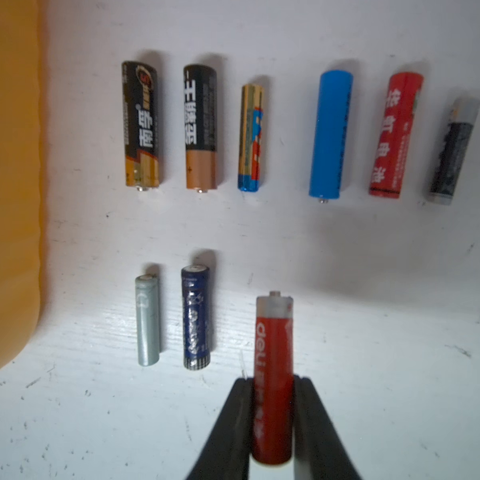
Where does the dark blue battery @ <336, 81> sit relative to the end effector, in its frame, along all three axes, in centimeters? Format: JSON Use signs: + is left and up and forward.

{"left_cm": -2.7, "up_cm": 9.2, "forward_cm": 6.1}

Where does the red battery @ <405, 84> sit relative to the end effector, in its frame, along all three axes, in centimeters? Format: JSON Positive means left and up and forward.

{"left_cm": -5.4, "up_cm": 9.1, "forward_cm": 6.0}

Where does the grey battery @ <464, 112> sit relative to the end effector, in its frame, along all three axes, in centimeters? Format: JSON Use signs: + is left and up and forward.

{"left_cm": -8.1, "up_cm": 8.2, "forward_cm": 6.0}

